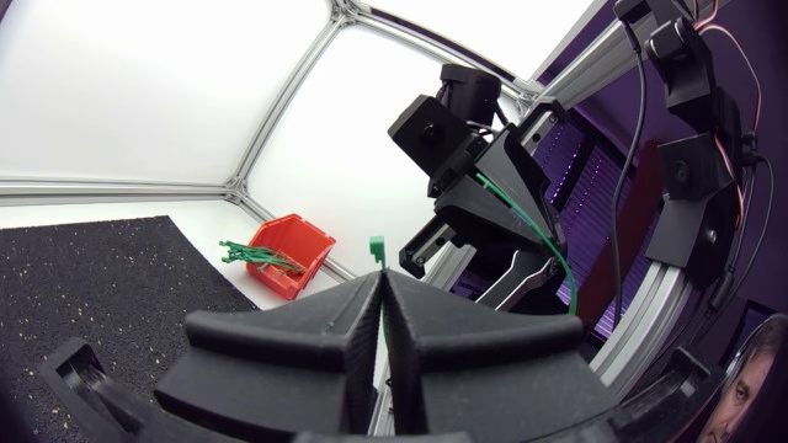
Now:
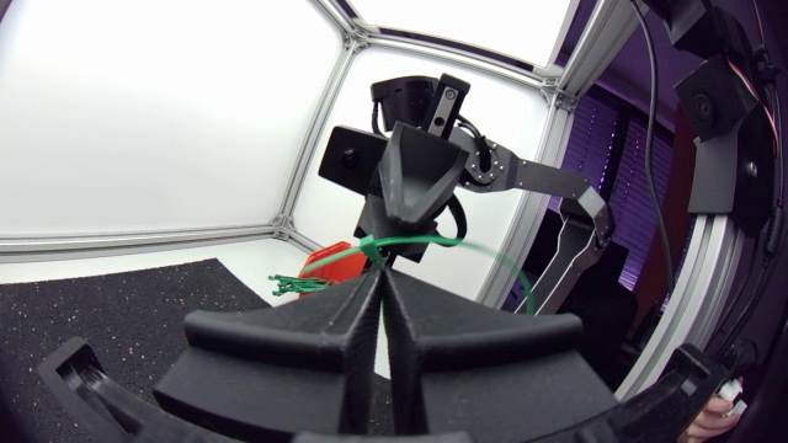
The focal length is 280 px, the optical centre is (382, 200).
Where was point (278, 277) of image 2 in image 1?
[229, 243]
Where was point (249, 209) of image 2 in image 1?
[205, 168]
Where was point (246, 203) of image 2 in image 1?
[204, 162]
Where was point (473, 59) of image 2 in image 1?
[456, 58]
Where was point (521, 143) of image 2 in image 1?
hidden
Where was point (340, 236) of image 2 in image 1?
[291, 208]
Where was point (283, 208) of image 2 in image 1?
[239, 171]
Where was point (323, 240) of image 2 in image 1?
[273, 209]
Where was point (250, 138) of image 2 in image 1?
[219, 95]
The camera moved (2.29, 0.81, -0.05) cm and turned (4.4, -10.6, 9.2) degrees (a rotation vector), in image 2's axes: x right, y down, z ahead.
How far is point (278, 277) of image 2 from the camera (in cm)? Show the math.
Same point in image 1: (229, 243)
Lens distortion: too large to triangulate
Depth by eye ≈ 49.9 cm
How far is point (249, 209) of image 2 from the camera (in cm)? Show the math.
Same point in image 1: (205, 168)
Lens distortion: too large to triangulate
Depth by eye ≈ 82.2 cm
